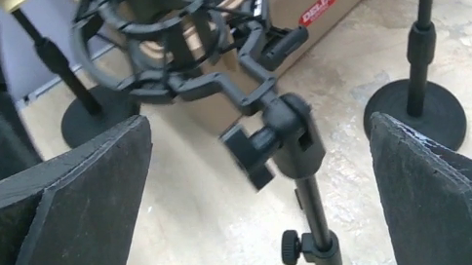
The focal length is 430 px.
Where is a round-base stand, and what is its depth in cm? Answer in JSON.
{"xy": [438, 124], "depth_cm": 45.5}
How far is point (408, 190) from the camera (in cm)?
10.7
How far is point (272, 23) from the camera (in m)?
0.48
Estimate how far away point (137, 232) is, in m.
0.46
